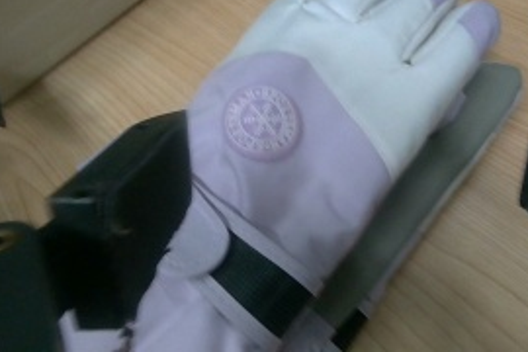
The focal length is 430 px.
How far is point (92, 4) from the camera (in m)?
0.281
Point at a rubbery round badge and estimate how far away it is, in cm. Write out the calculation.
Position in the image: (261, 122)
Edges: (225, 123), (300, 123)
Apparent size = 300 - 225 = 75 px
Real size ~ 2.8 cm
Depth = focal length * real size / apparent size = 430 * 2.8 / 75 = 16.1 cm
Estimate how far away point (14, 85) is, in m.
0.268
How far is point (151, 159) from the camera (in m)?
0.075
